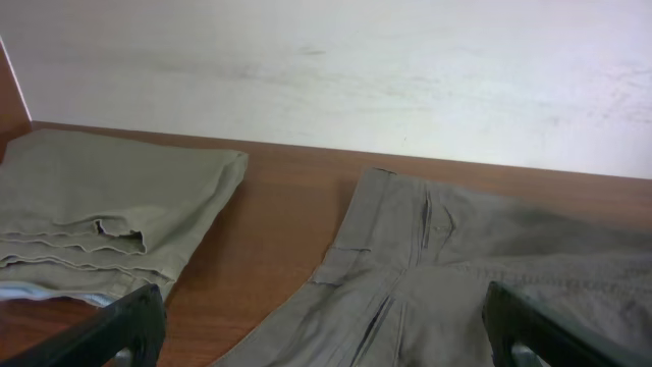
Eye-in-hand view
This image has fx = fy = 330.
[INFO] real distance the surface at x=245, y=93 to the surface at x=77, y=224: 344 millimeters
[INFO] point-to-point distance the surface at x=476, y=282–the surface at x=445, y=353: 103 millimeters
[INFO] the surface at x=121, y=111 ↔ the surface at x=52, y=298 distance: 414 millimeters
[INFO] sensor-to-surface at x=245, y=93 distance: 583 millimeters
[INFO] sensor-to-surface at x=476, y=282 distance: 355 millimeters
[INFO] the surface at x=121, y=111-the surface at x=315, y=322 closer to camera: the surface at x=315, y=322
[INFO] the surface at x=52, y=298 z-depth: 286 millimeters
